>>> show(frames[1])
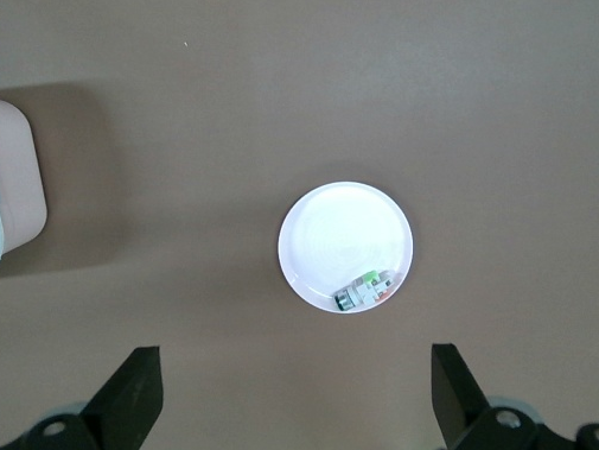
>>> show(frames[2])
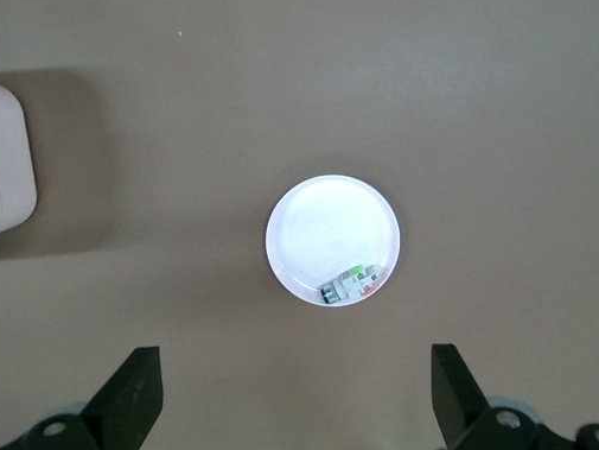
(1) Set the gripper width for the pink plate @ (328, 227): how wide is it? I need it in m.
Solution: 0.183 metres.
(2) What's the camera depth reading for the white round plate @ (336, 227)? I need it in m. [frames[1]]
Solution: 0.642 metres.
